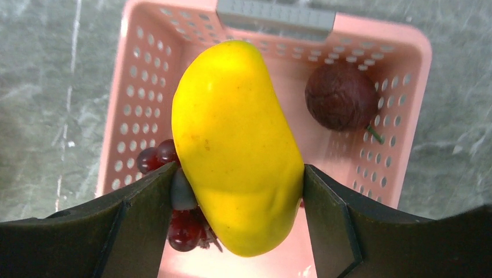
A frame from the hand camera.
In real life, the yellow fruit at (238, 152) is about 4.1 inches long.
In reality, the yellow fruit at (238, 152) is 2.2 inches wide.
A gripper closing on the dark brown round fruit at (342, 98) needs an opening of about 2.2 inches.
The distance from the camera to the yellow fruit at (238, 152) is 4.5 inches.
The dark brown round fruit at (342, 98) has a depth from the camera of 7.5 inches.
